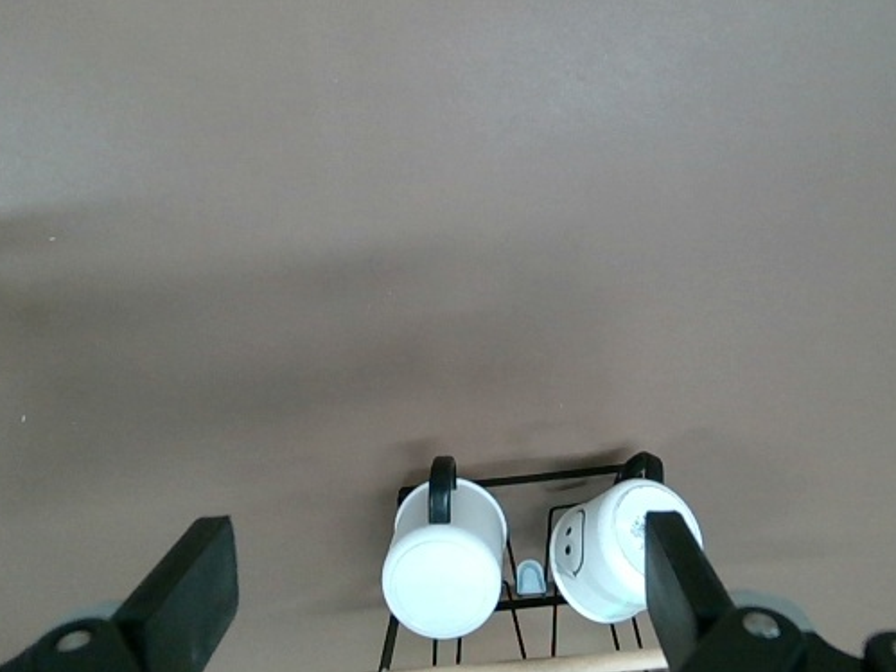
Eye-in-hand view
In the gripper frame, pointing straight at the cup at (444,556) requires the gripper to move down.
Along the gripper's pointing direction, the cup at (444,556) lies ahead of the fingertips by 30.7cm.
